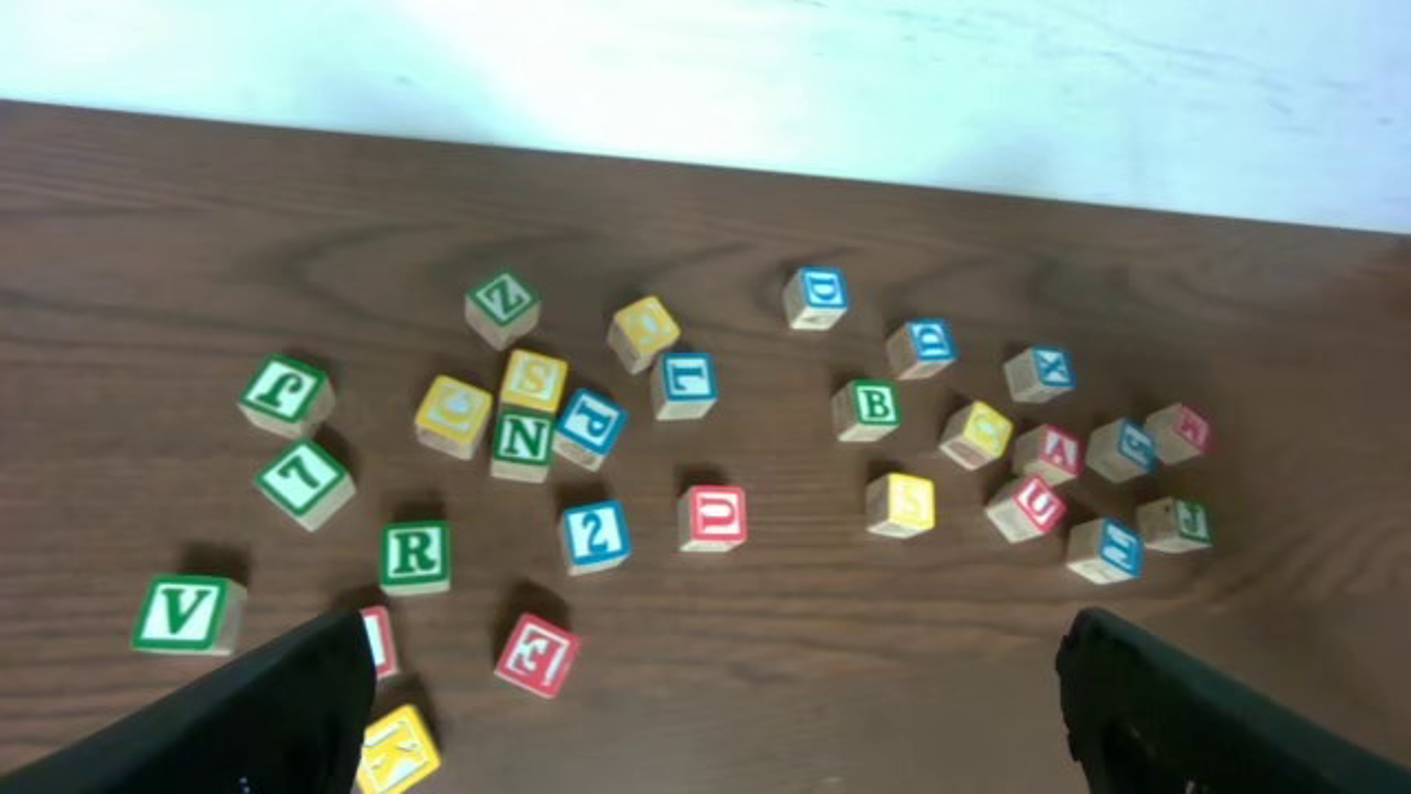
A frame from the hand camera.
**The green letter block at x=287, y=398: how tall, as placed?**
3.0 centimetres

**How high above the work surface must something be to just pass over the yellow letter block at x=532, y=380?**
3.1 centimetres

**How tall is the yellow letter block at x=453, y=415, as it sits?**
3.1 centimetres

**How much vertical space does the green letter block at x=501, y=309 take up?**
3.0 centimetres

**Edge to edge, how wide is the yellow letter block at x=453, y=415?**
3.3 centimetres

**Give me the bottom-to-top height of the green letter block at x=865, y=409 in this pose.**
3.1 centimetres

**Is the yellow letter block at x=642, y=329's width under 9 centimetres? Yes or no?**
yes

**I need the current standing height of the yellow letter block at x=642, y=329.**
3.0 centimetres

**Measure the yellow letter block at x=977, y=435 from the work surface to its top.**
3.2 centimetres

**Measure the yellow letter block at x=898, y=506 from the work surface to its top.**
3.2 centimetres

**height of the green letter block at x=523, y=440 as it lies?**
3.1 centimetres

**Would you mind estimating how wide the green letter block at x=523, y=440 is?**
2.8 centimetres

